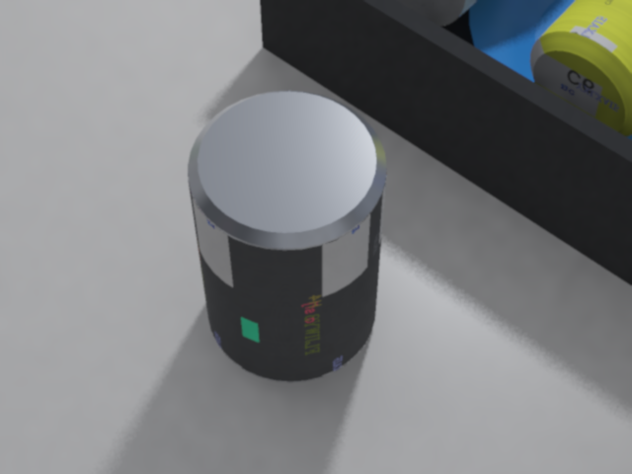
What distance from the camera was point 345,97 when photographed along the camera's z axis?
0.607 meters

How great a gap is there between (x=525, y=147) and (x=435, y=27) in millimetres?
66

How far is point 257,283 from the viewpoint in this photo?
17.87 inches

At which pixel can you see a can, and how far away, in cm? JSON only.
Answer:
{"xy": [288, 232], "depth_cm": 43.0}

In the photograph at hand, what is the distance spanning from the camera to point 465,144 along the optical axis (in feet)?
1.847

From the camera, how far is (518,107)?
51.8cm

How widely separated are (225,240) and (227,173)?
2.5 centimetres

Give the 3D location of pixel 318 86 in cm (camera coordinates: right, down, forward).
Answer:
(0.1, -7.6, 61.4)

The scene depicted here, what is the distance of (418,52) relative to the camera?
542 millimetres

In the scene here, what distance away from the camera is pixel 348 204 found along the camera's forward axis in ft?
1.434

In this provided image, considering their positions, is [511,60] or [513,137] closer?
[513,137]

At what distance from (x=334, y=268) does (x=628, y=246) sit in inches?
6.00

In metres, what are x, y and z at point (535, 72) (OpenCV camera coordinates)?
(0.100, -0.075, 0.553)

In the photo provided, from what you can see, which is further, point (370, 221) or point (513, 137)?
point (513, 137)

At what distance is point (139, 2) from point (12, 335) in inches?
8.16

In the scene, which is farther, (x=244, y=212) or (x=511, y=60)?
(x=511, y=60)

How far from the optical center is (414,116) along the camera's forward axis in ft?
1.891

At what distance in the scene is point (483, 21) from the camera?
2.005ft
